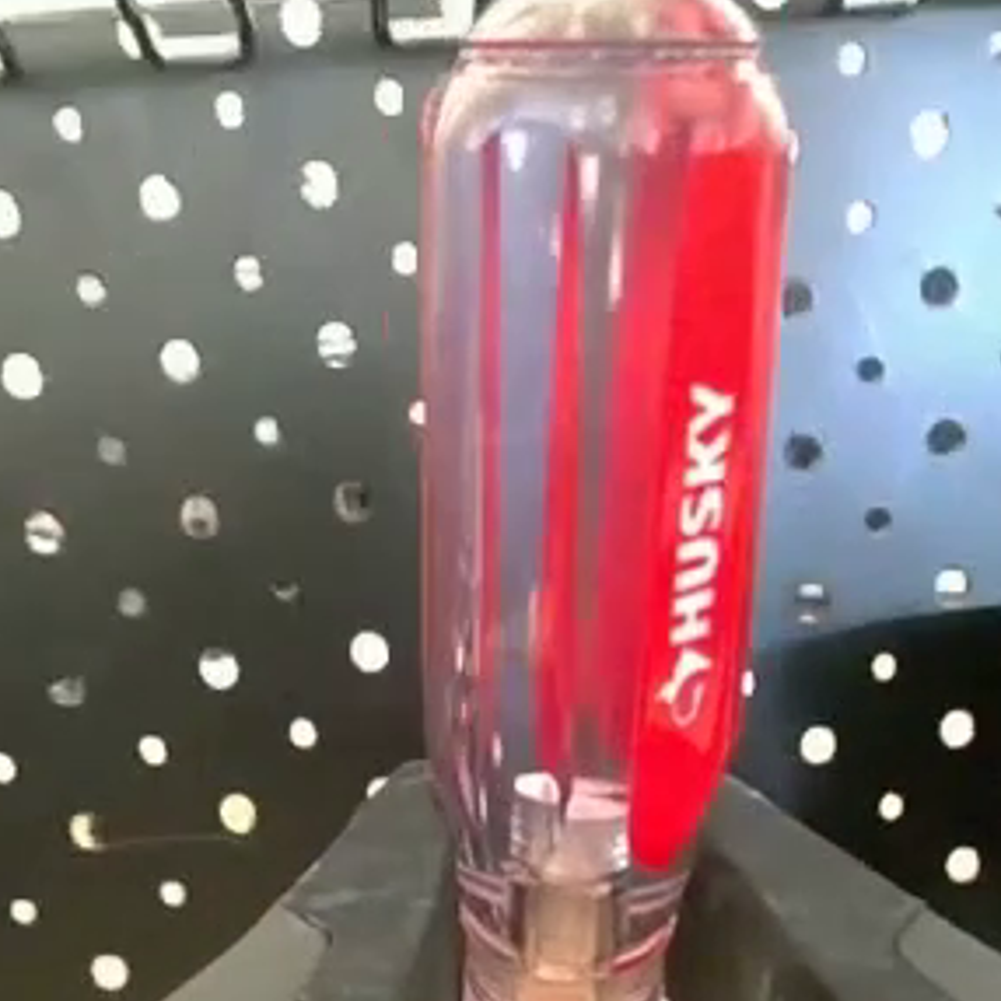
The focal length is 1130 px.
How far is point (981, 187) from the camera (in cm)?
18.5
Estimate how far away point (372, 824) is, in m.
0.09
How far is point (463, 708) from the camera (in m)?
0.08
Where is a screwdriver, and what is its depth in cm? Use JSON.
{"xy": [603, 127], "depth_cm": 6.4}
